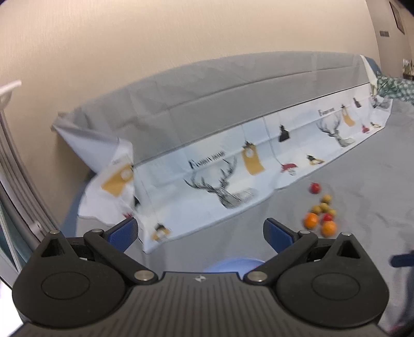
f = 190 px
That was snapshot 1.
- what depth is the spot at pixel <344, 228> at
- 368 mm
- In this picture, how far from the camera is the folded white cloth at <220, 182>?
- 657 mm
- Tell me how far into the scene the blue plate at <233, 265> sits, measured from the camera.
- 370 mm
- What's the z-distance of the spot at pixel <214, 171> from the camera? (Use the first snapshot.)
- 651 mm
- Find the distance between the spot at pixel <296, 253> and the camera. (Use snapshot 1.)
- 73 mm
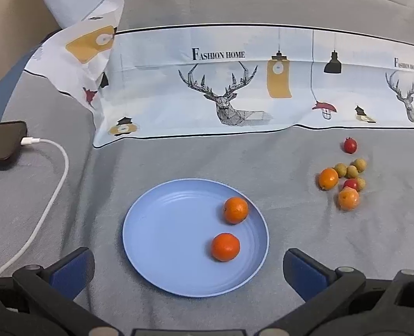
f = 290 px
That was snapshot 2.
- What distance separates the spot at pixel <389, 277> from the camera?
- 352 mm
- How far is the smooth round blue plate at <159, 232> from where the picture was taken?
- 390 mm
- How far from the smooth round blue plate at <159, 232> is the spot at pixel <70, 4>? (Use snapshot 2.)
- 503 mm
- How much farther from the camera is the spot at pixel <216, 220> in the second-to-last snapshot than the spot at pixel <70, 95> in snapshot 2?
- 86 mm
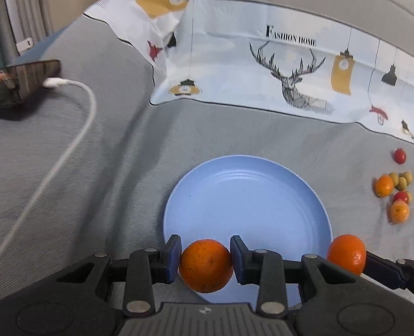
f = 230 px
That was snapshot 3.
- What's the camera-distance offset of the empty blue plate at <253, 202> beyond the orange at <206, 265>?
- 153 mm
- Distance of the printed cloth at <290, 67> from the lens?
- 489 mm
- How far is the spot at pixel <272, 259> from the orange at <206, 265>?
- 46 mm
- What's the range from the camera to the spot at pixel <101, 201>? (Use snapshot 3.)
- 253 mm
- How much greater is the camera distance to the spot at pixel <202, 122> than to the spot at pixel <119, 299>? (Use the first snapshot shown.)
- 560 mm
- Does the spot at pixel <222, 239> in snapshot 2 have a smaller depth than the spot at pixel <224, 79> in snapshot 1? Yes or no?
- yes
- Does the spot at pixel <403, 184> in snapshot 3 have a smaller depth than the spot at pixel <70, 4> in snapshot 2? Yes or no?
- yes
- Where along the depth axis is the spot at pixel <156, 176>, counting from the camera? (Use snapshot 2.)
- 481 mm
